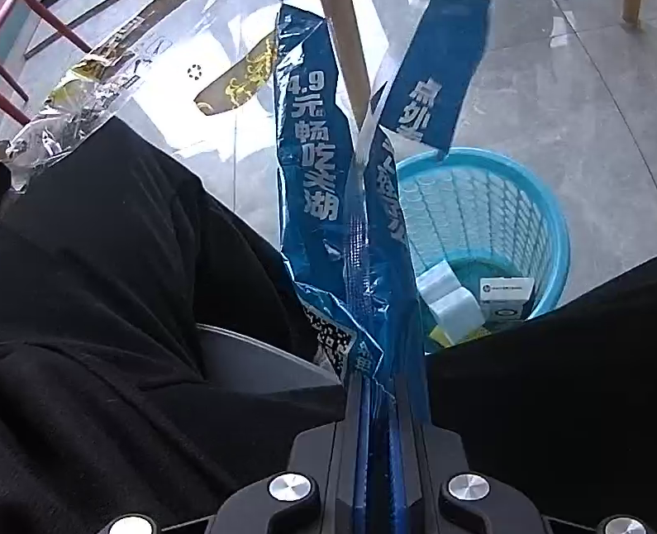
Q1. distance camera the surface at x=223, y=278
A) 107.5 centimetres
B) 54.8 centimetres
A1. B

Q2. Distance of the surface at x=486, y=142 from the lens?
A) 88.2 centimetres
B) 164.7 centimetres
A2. A

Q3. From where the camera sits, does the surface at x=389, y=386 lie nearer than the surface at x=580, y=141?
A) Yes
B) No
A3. A

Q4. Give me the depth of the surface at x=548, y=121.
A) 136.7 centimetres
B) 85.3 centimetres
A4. B

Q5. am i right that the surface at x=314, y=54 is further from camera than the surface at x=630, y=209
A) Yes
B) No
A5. B

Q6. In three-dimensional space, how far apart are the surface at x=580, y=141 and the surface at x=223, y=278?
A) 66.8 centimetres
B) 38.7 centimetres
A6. A

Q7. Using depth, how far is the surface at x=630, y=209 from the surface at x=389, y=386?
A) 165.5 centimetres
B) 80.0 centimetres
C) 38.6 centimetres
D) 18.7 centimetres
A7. B

